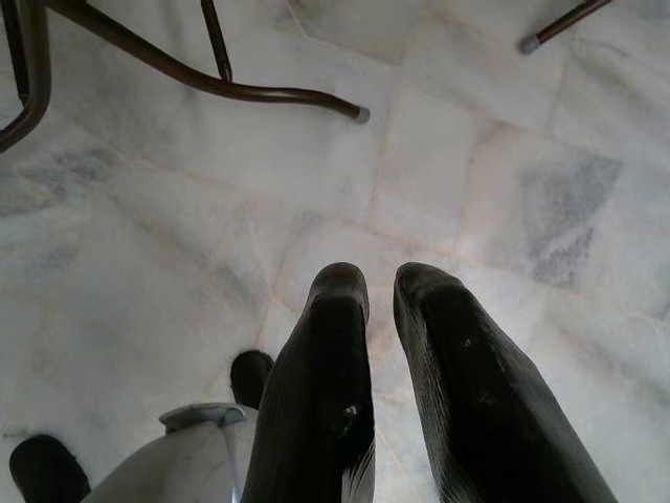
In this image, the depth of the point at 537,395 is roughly 6.0 centimetres.
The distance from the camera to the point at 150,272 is 62.3 centimetres.
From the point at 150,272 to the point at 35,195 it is 20.6 centimetres.
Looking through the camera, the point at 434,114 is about 68.8 centimetres away.
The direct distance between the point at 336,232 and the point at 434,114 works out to 25.3 centimetres.
